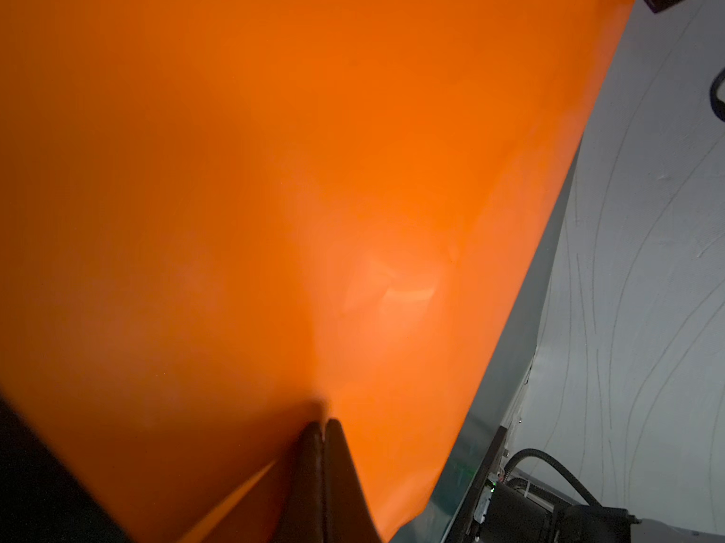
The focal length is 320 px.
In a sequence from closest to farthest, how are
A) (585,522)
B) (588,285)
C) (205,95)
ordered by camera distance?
(205,95) → (585,522) → (588,285)

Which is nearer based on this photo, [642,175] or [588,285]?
[642,175]

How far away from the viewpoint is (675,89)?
16.46 inches

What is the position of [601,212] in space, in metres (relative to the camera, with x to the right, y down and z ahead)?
(0.326, -0.078, 0.488)

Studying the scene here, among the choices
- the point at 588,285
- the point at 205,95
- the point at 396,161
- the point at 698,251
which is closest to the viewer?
the point at 205,95

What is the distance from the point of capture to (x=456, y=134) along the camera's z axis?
3.42 inches

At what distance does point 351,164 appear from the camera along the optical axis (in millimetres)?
64

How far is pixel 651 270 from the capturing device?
47.8 cm

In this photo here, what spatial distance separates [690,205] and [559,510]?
1.223 feet

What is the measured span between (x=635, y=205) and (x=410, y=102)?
1.730ft

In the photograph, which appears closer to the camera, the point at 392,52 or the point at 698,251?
the point at 392,52

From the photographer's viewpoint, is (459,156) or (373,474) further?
(373,474)

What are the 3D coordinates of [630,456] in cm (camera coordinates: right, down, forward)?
(40.6, 26.4, 55.7)

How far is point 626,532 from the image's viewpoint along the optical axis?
34.7 cm

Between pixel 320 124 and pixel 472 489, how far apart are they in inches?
17.61

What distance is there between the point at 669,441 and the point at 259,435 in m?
0.661

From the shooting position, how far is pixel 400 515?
170mm

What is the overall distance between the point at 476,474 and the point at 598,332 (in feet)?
0.936

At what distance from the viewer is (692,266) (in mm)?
456

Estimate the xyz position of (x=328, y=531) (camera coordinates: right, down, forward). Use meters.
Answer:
(-0.007, 0.046, 0.062)

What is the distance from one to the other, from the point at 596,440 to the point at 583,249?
0.975 ft

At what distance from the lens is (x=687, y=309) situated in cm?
47.1

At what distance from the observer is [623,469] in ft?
1.863
